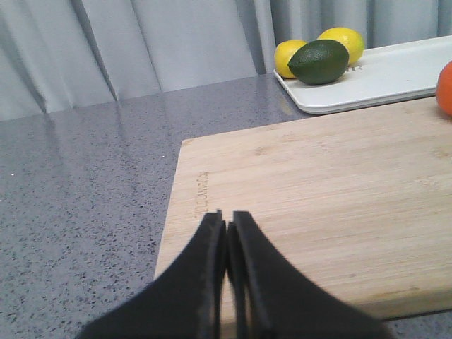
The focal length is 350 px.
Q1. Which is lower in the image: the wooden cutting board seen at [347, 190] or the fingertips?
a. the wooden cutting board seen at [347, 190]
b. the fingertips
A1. b. the fingertips

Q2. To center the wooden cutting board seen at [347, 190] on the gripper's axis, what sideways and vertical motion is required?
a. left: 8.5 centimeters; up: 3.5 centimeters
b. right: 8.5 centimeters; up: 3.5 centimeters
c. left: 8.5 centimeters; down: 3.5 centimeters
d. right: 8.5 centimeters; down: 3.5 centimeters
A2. d. right: 8.5 centimeters; down: 3.5 centimeters

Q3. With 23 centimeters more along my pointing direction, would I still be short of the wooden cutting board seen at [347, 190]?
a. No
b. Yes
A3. a. No

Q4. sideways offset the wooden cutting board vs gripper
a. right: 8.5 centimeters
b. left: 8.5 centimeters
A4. a. right: 8.5 centimeters

